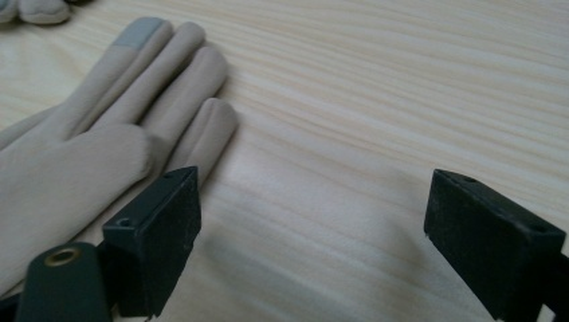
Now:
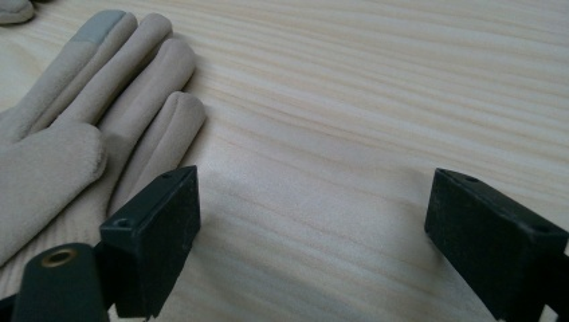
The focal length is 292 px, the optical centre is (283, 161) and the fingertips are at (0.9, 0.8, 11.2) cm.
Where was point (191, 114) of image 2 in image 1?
[225, 120]
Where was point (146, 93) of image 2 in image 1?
[184, 98]
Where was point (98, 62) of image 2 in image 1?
[139, 66]
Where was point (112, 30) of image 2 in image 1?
[151, 36]
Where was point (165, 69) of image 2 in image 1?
[201, 75]
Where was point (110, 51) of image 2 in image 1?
[150, 56]
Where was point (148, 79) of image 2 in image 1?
[185, 85]
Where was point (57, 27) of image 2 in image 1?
[93, 30]
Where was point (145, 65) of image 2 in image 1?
[181, 70]
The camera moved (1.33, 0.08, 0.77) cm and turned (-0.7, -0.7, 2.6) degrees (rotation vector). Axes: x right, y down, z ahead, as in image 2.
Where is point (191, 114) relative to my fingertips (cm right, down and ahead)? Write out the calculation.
Match in image 1: (225, 120)
Lens distortion: small
Corrected for the turn = (225, 120) rotated by (0.7, 0.7, -2.6) degrees = (227, 119)
Shift in x = 227 - 191 = 36 px
Pixels from centre = 227 - 283 = -56 px
Depth = (focal length * move right - pixels from centre * move ahead) / shift = (292 * 1.33 - (-56) * 0.77) / 36 = (388.36 - (-43.12)) / 36 = 431.48 / 36 = 12.0 cm
Right of the camera = (x - centre x) * depth / focal length = (191 - 283) * 12.0 / 292 = -3.8 cm
Down from the camera = (y - centre y) * depth / focal length = (114 - 161) * 12.0 / 292 = -1.9 cm
Offset = (right, down, depth) - fingertips = (-3.8, -1.9, 12.0) - (0.9, 0.8, 11.2) = (-4.7, -2.7, 0.8) cm
Would the fingertips close on that exact spot? no
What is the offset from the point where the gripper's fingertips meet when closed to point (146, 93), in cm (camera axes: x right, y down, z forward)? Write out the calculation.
Match in image 1: (184, 98)
Lens distortion: small
Corrected for the turn = (184, 98) rotated by (0.7, 0.7, -2.6) degrees = (185, 99)
Shift in x = 185 - 146 = 39 px
Pixels from centre = 185 - 283 = -98 px
Depth = (focal length * move right - pixels from centre * move ahead) / shift = (292 * 1.33 - (-98) * 0.77) / 39 = (388.36 - (-75.46)) / 39 = 463.82 / 39 = 11.9 cm
Right of the camera = (x - centre x) * depth / focal length = (146 - 283) * 11.9 / 292 = -5.6 cm
Down from the camera = (y - centre y) * depth / focal length = (93 - 161) * 11.9 / 292 = -2.8 cm
Offset = (right, down, depth) - fingertips = (-5.6, -2.8, 11.9) - (0.9, 0.8, 11.2) = (-6.5, -3.6, 0.7) cm
Would the fingertips close on that exact spot? no
